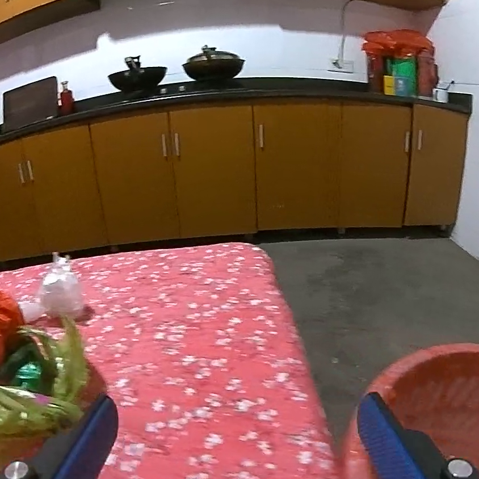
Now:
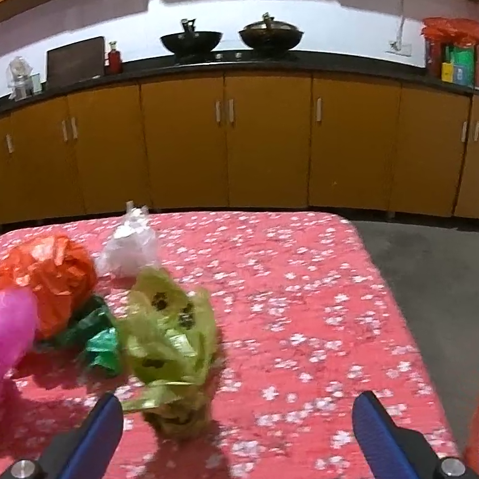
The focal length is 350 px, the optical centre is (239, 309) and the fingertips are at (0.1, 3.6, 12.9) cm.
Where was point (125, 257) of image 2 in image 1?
[54, 300]
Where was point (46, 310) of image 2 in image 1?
out of view
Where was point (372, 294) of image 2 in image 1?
[264, 315]
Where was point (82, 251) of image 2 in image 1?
[9, 300]
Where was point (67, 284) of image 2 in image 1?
out of view
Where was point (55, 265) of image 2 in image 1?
out of view
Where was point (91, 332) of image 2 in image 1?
[20, 364]
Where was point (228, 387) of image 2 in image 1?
[126, 402]
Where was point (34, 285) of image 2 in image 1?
out of view
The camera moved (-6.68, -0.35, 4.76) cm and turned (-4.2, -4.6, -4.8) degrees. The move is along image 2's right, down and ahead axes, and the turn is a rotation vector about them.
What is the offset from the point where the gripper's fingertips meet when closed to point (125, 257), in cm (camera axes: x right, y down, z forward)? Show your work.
Same point in image 1: (54, 300)
Lens distortion: too large to triangulate
Depth ≈ 31.2 cm
Right of the camera ≈ -10.7 cm
Down from the camera ≈ -4.8 cm
From the fingertips = (right, down, depth) − fingertips = (-10.7, -4.8, 31.2) − (0.1, 3.6, 12.9) = (-10.8, -8.4, 18.3) cm
If I closed now, would that point be between the fingertips? no
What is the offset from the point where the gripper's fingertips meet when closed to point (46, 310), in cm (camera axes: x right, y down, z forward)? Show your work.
Same point in image 1: out of view, so can't triangulate
Depth ≈ 19.8 cm
Right of the camera ≈ -12.3 cm
Down from the camera ≈ 0.0 cm
From the fingertips = (right, down, depth) − fingertips = (-12.3, 0.0, 19.8) − (0.1, 3.6, 12.9) = (-12.4, -3.6, 6.9) cm
If I closed now, would that point be between the fingertips? no
